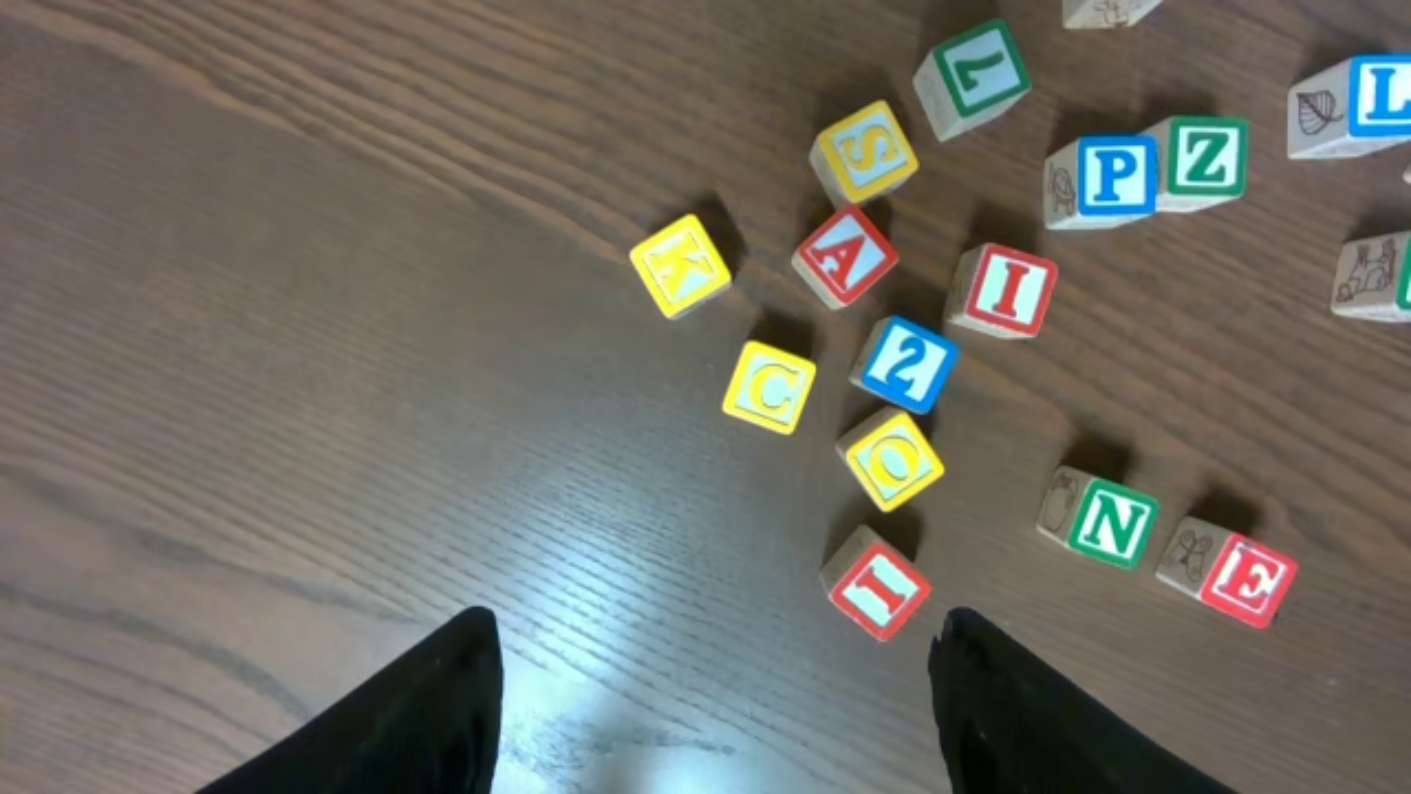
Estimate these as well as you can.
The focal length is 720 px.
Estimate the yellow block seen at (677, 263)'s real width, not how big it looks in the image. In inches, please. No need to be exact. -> Around 1 inch, I'd say.
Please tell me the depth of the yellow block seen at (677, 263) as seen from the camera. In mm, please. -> Estimated at 276 millimetres.
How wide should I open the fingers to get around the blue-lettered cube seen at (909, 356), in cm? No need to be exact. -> About 3 centimetres.
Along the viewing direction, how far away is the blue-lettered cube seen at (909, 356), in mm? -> Roughly 276 millimetres.
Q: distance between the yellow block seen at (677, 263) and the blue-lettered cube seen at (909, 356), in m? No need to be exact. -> Best guess: 0.10 metres.
